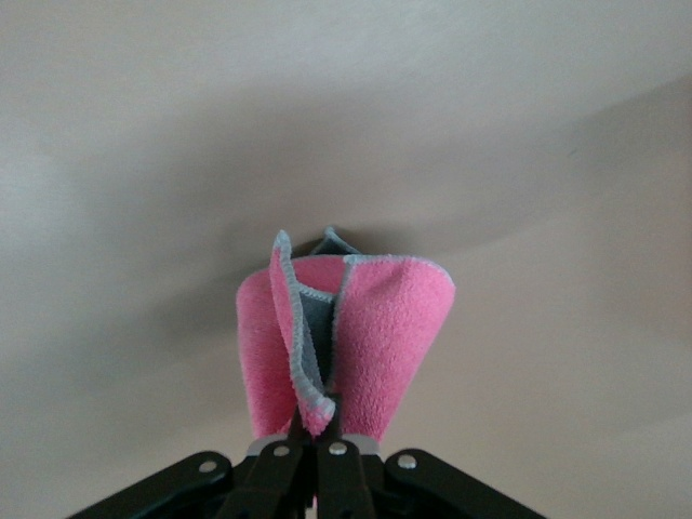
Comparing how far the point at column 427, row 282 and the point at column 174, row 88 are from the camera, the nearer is the point at column 427, row 282.
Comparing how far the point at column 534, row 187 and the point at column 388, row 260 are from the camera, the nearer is the point at column 388, row 260.
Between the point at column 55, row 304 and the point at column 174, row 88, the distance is 7.9 inches.
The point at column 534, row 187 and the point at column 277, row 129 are 7.9 inches apart.
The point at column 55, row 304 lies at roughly 13.2 inches from the camera.
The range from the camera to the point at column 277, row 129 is 11.6 inches.
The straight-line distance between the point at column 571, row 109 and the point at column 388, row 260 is 7.3 inches.
